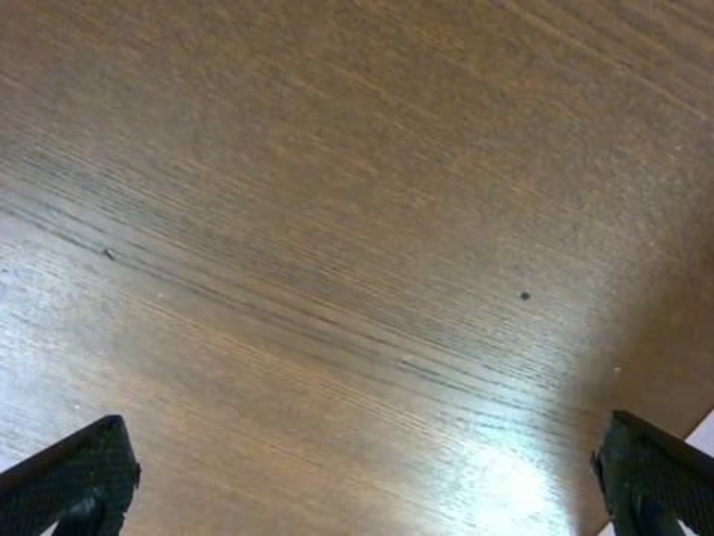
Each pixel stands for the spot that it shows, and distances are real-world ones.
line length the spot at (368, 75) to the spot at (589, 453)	8.4 inches
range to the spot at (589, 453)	9.5 inches
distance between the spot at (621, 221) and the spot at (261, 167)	6.0 inches
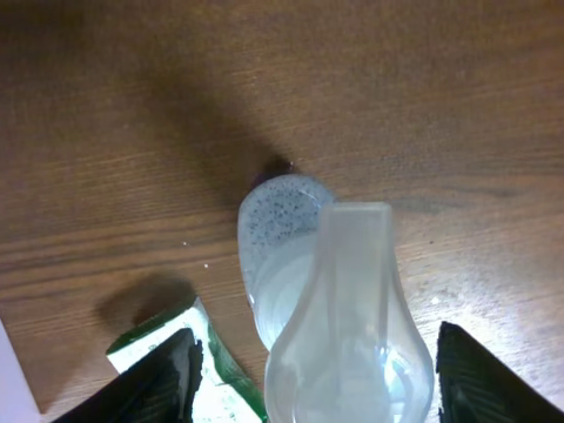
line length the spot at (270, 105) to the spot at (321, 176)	2.1 inches
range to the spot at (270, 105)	8.9 inches
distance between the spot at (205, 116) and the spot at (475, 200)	7.0 inches
